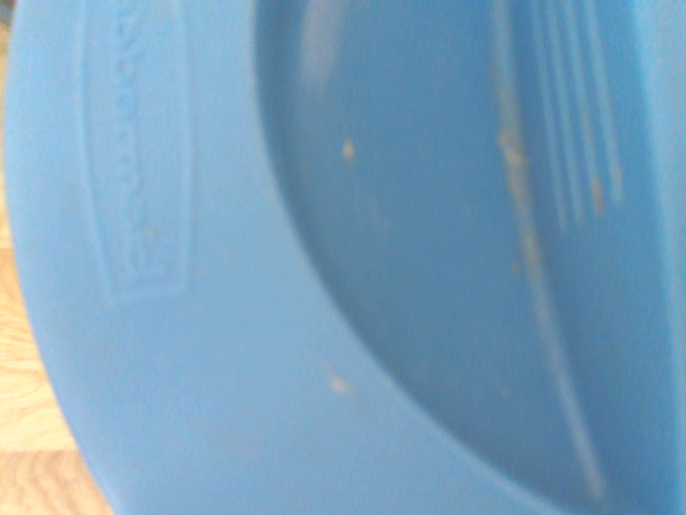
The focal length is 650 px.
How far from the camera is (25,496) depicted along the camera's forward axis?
31.8 centimetres

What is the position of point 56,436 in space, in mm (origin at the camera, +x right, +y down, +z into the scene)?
(-140, 87, 321)

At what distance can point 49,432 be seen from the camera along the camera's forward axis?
322 millimetres

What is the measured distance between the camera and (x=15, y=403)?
0.324 m

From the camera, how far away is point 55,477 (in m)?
0.319

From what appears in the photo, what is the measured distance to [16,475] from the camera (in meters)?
0.320

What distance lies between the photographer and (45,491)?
318 mm

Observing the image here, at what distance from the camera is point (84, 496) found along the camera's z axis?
1.039 feet

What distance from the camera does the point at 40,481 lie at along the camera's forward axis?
0.319 m

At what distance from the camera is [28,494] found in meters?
0.318
